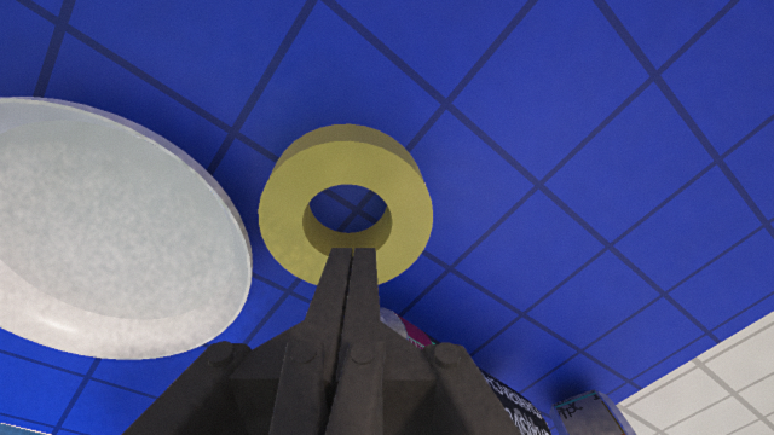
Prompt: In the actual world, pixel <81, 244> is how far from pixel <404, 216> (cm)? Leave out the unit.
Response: 12.6

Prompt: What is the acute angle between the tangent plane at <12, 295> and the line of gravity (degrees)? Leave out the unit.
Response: 43

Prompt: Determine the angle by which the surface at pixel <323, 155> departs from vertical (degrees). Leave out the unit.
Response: 90

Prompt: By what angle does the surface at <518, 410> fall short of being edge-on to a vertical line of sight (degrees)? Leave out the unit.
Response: 0

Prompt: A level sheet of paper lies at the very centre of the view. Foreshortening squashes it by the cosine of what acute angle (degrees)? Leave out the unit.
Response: 31

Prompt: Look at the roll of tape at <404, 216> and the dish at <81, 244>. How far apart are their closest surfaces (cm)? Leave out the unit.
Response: 0.7

